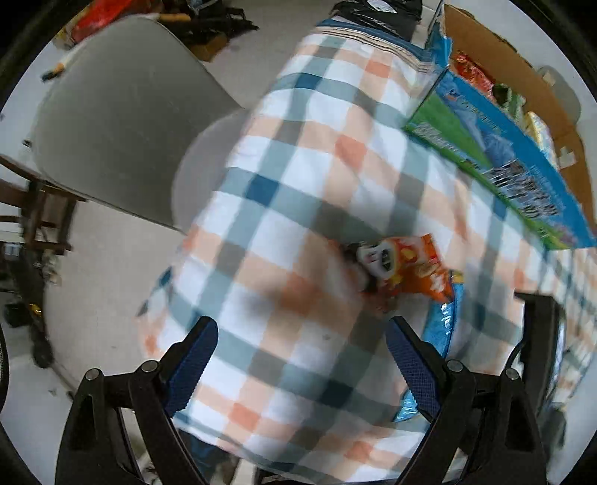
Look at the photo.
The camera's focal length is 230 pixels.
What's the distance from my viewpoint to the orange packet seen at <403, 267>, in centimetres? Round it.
roughly 17 cm

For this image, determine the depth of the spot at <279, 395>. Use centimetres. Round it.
roughly 18 cm

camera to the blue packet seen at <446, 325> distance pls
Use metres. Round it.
roughly 0.17 m

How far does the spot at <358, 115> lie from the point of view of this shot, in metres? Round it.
roughly 0.20 m

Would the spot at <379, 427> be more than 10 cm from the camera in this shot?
yes

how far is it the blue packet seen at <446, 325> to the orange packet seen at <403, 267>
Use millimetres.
roughly 72 mm

